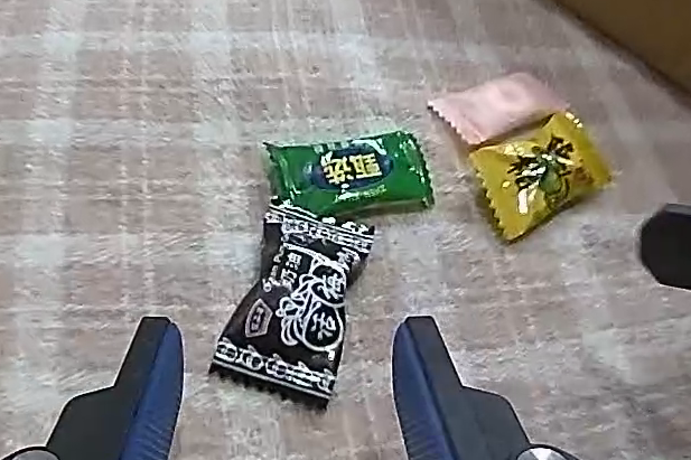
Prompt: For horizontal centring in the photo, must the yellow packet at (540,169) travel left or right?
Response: left

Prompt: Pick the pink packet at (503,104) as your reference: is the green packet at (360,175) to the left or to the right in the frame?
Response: left

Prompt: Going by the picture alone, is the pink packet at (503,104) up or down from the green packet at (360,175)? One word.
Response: up

